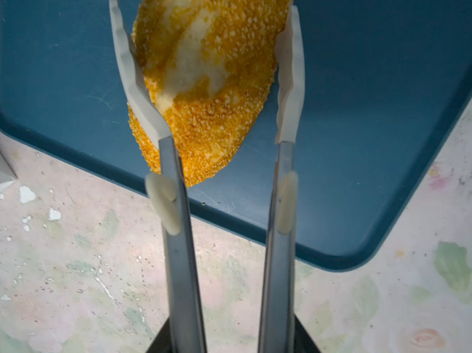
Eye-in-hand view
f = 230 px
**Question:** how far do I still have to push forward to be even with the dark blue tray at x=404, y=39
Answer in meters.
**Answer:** about 0.132 m

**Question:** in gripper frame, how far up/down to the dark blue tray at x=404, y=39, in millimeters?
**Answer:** up 105 mm

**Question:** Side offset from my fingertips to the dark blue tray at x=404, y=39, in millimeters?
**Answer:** right 128 mm

